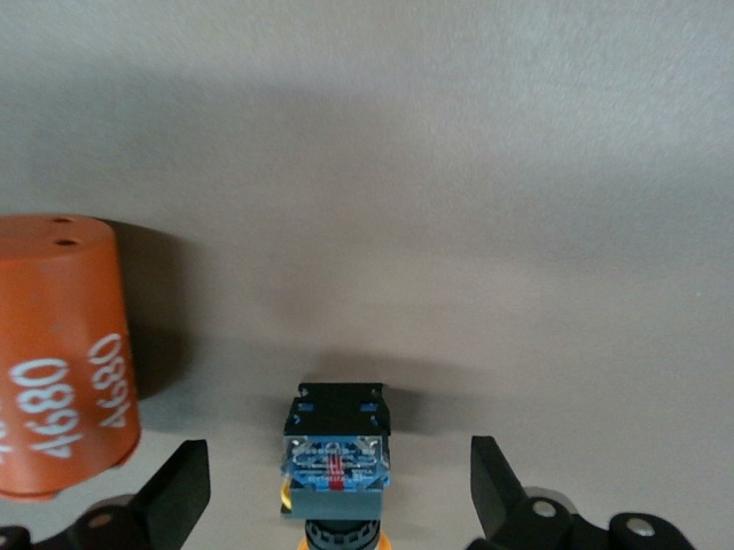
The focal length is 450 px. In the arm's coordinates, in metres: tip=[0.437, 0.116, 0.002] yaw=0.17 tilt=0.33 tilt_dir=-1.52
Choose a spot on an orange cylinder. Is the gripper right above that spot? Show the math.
Orange cylinder: pixel (57, 367)
Going straight down, the gripper lands at: (342, 447)
Gap right in the picture ≈ -0.077 m
Gap up in the picture ≈ 0.052 m
Picture right, in the arm's axes = (cos(yaw), sin(yaw)) = (cos(0.17), sin(0.17)) = (0.986, 0.169)
Picture up, in the arm's axes = (-sin(yaw), cos(yaw)) = (-0.169, 0.986)
Move = gap right × picture right + gap up × picture up = -0.077 × (0.986, 0.169) + 0.052 × (-0.169, 0.986) = (-0.085, 0.038) m
New position = tip + move = (0.437, 0.116) + (-0.085, 0.038) = (0.352, 0.154) m
Distance to move = √((-0.085)² + 0.038²) = 0.093 m
Lined up (within 0.02 m)? 0.093 ≥ 0.02, so no
